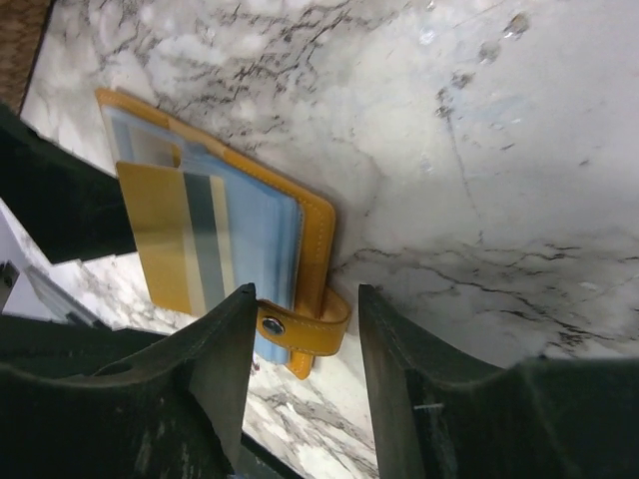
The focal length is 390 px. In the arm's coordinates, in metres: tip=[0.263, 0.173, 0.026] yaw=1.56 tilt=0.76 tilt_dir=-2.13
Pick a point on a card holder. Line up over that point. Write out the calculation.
Card holder: at (312, 331)
Spot straight below the gripper: (321, 283)
Gap right in the picture ~ 0.006 m (measured in the arm's xy plane; from this camera angle, the point appears left of the landing spot)
Gap up in the picture ~ -0.012 m
Picture right, in the arm's axes = (cos(yaw), sin(yaw)) = (cos(1.56), sin(1.56)) = (0.011, 1.000)
Picture up, in the arm's axes = (-sin(yaw), cos(yaw)) = (-1.000, 0.011)
Move = gap right * picture right + gap up * picture up = 0.006 * (0.011, 1.000) + (-0.012) * (-1.000, 0.011) = (0.012, 0.006) m
New position = tip + move = (0.263, 0.173) + (0.012, 0.006) = (0.275, 0.179) m
Distance to move = sqrt(0.012**2 + 0.006**2) = 0.013 m
Lined up before moving (within 0.02 m)? 0.013 < 0.02, so yes
